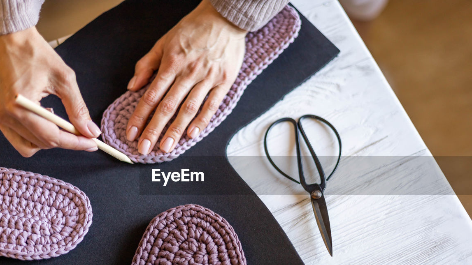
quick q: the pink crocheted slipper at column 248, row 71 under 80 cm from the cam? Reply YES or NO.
YES
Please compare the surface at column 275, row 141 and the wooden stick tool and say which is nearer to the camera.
The wooden stick tool
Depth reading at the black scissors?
Approx. 58.6 cm
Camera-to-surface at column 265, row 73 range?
Approx. 63.6 cm
